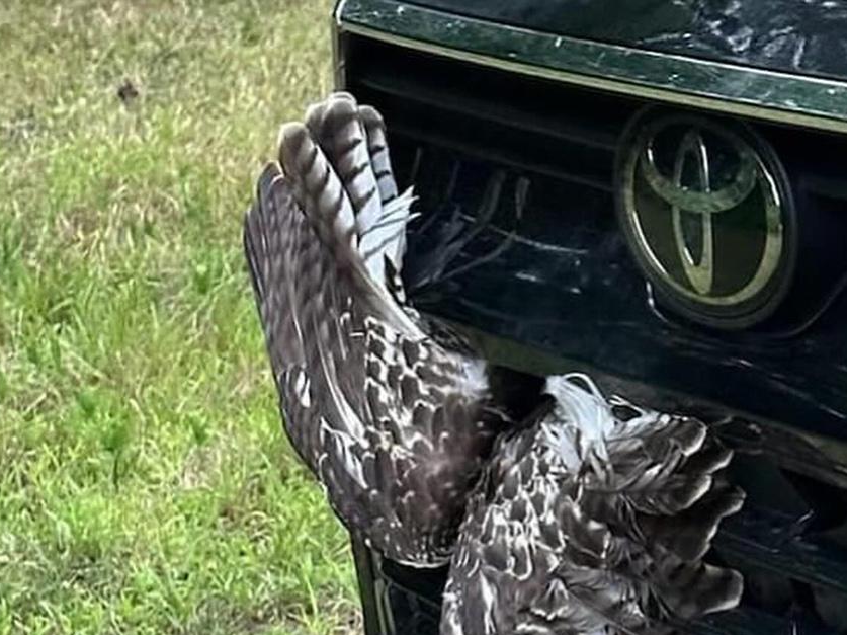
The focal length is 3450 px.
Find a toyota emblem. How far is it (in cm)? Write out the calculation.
Location: (704, 217)
Opposite edges: (654, 111), (757, 320)
Size in the image = √((757 − 654)² + (320 − 111)²) = 233 px
Actual size ≈ 12.5 cm
Distance from the camera = focal length × actual size ÷ size in the image = 3450 × 12.5 ÷ 233 = 185.1 cm
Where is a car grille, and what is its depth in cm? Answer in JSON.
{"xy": [832, 587], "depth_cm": 184.3}
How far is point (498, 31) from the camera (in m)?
2.010
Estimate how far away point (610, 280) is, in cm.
195.2
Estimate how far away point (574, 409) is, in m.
1.982
